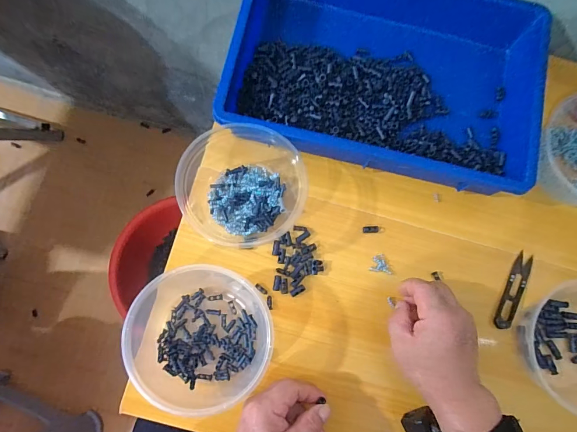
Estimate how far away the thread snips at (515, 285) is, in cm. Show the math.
Opposite edges: (526, 256), (499, 329)
True span: about 9.6 cm
Span in pixels = sqrt((526 - 499)^2 + (329 - 256)^2) = 78 px
Focal length: about 340 px
Depth = focal length * true span / span in pixels = 340 * 9.6 / 78 = 41.8 cm
